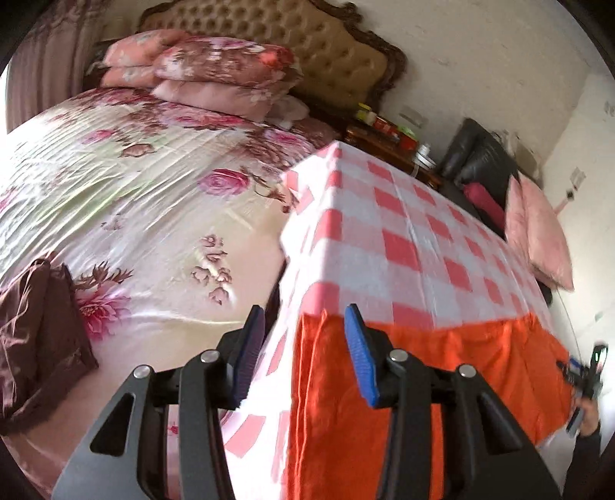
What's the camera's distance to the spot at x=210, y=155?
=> about 64.6 centimeters
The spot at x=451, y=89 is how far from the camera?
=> about 100.3 centimeters
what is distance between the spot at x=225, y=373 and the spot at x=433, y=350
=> about 19.0 centimeters
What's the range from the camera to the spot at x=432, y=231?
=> about 34.8 centimeters
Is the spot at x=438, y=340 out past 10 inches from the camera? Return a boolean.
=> false
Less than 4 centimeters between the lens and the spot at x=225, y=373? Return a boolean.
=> false
